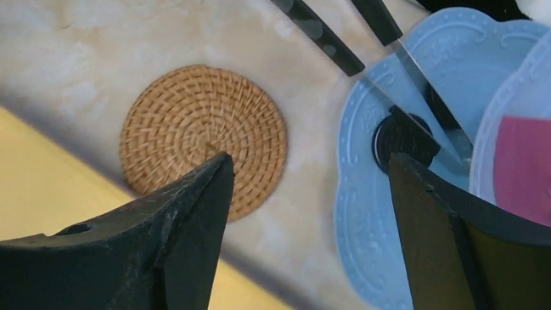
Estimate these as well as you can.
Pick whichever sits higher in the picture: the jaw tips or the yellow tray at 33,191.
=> The jaw tips
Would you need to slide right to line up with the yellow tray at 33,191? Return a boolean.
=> False
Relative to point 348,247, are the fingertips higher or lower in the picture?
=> Higher
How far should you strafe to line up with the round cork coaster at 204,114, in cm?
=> Left 6.9 cm
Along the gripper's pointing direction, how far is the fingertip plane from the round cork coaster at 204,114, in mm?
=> 63 mm
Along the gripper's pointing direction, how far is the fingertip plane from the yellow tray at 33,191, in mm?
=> 12 mm
